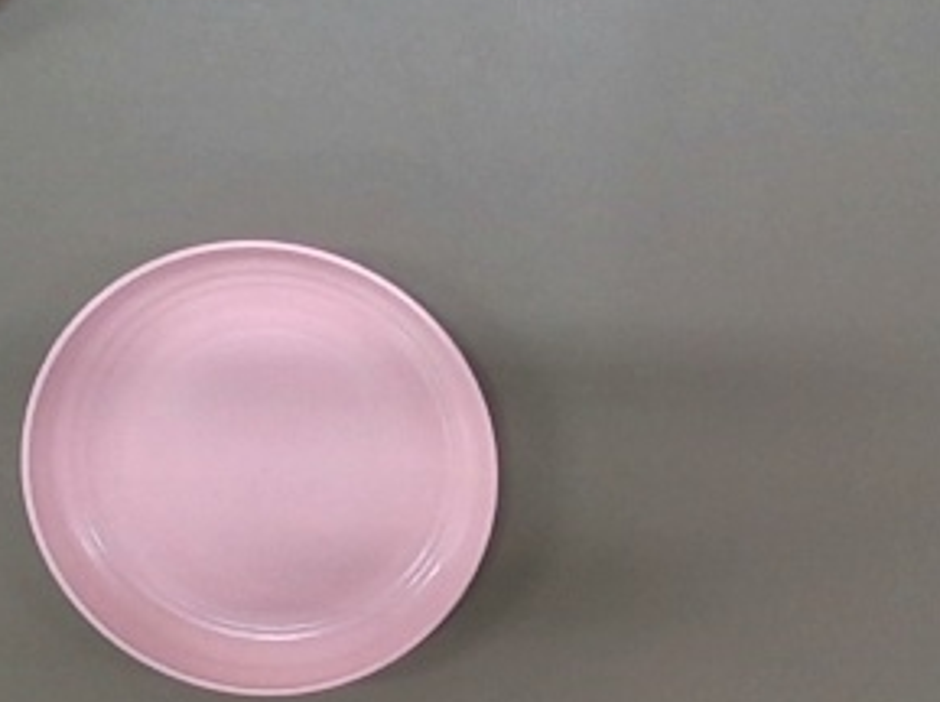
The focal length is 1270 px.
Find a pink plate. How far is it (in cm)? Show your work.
Location: (258, 433)
Endpoints: (24, 468), (496, 468)
Size in pixels = 496 − 24 = 472 px
Actual size ≈ 19.7 cm
Distance = focal length × actual size ÷ size in pixels = 1270 × 19.7 ÷ 472 = 53.0 cm
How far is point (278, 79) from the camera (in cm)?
51.3
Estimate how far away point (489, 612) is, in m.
0.574
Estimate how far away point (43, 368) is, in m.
0.512
